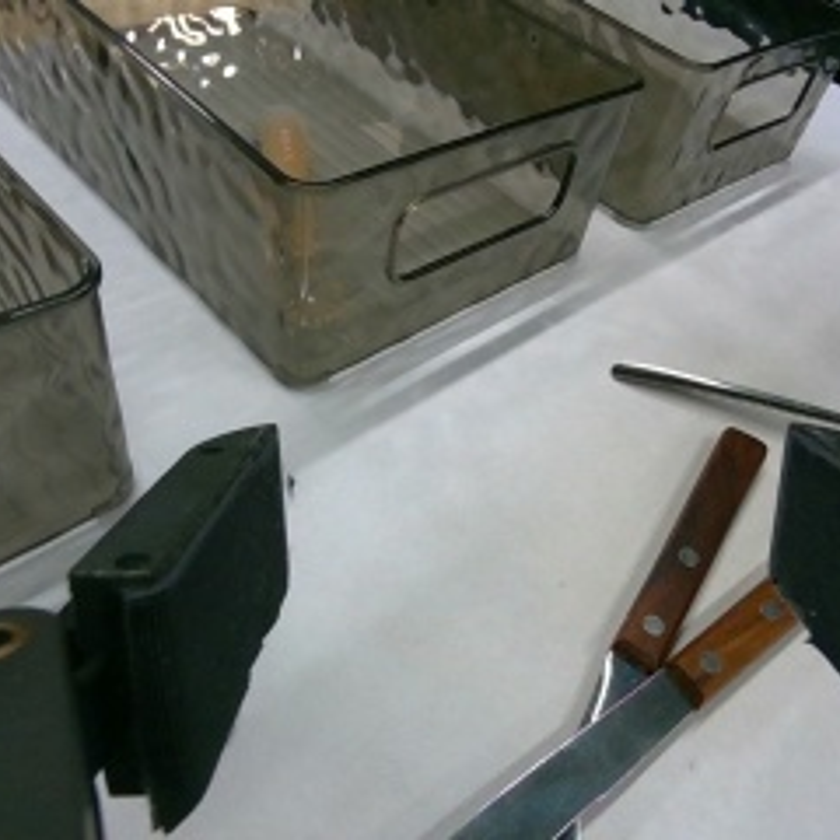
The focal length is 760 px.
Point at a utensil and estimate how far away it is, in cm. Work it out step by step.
Position in the image: (540, 803)
Endpoints: (613, 711), (648, 754)
Apparent span = √((648 - 613)² + (754 - 711)²) = 55 px
True span ≈ 1.3 cm
Depth = focal length · true span / apparent span = 760 · 1.3 / 55 = 18.0 cm
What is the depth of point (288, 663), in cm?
18.7
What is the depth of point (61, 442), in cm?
17.4
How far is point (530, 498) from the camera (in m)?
0.235
